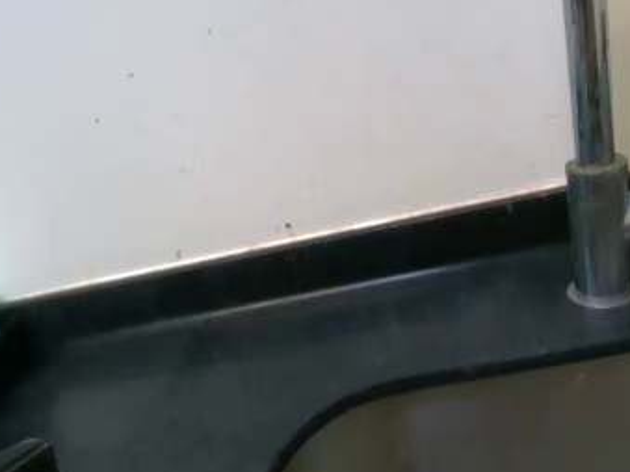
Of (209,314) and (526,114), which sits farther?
(209,314)

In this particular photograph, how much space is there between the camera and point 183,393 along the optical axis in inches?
16.88

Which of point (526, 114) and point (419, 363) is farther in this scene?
point (526, 114)

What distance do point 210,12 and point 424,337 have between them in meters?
0.274

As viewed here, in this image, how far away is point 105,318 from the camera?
0.540 meters

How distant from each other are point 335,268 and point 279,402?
142 mm

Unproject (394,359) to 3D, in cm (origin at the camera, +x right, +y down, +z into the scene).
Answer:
(5.3, 8.2, 39.6)

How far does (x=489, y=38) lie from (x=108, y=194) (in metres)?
0.319

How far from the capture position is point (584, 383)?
35.9 centimetres

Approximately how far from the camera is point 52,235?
52.8cm

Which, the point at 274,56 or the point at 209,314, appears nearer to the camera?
the point at 274,56

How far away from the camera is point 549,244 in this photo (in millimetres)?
471

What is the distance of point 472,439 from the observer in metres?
0.381

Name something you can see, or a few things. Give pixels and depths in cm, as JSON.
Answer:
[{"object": "white wall", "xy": [227, 64], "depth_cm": 45.9}]

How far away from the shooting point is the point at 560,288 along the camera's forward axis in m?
0.417

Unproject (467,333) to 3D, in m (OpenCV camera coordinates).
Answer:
(0.102, 0.066, 0.399)

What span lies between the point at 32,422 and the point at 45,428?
0.016m

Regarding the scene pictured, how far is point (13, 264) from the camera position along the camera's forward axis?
54.4 centimetres
